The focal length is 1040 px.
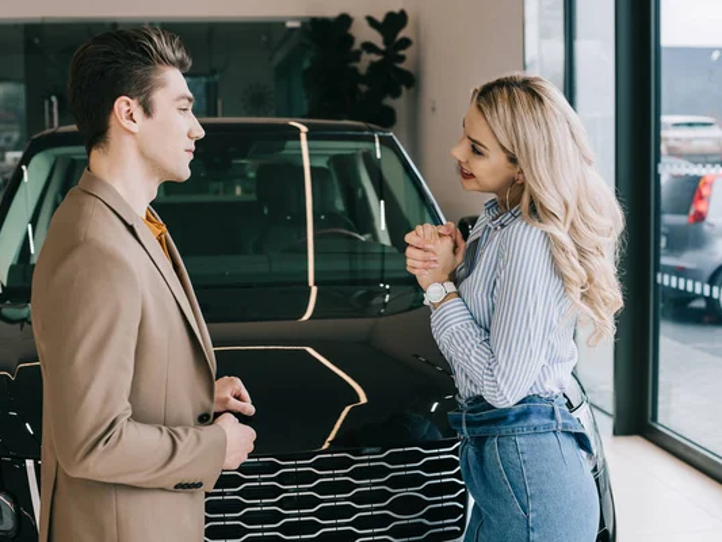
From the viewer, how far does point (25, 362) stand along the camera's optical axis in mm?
2211

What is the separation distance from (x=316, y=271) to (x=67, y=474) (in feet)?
5.16

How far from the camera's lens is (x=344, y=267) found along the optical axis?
292cm

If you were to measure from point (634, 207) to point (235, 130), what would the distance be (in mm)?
2290

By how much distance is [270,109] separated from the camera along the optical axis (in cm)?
935

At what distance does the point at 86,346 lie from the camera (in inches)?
49.0

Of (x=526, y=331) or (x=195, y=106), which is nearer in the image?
(x=526, y=331)

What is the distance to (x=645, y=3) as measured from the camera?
4.67 metres

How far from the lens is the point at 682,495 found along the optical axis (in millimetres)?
4004

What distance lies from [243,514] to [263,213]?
1269 millimetres

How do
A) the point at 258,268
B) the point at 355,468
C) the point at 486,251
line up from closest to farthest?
the point at 486,251
the point at 355,468
the point at 258,268

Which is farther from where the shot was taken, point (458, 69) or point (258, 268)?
point (458, 69)

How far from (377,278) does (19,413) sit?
1.13 m

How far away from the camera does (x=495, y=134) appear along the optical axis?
1.67 meters

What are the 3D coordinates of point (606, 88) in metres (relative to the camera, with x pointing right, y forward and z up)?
(1.20, 5.14, 0.90)

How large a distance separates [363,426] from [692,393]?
285cm

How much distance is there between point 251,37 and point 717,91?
19.0 ft

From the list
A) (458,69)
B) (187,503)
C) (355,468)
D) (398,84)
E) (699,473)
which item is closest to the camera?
(187,503)

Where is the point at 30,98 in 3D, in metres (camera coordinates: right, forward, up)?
(-2.88, 9.07, 1.51)

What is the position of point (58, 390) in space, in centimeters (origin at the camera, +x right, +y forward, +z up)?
(-37, 127, -15)

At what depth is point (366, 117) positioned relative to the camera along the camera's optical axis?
28.7 ft

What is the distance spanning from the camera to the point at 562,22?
569 centimetres

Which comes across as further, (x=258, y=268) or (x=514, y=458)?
(x=258, y=268)
